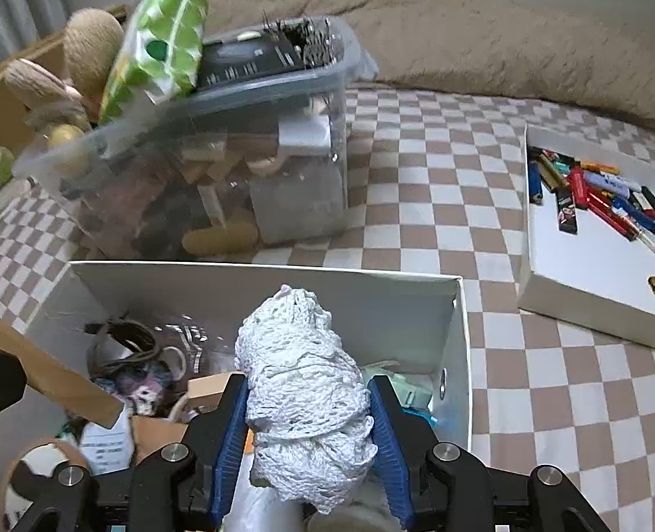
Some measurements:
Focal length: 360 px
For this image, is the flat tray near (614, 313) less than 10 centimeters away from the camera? no
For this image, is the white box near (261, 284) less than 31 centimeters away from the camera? yes
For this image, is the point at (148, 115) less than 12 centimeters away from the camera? no
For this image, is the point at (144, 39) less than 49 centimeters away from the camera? yes
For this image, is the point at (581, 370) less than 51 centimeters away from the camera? yes
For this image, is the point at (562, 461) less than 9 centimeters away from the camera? no
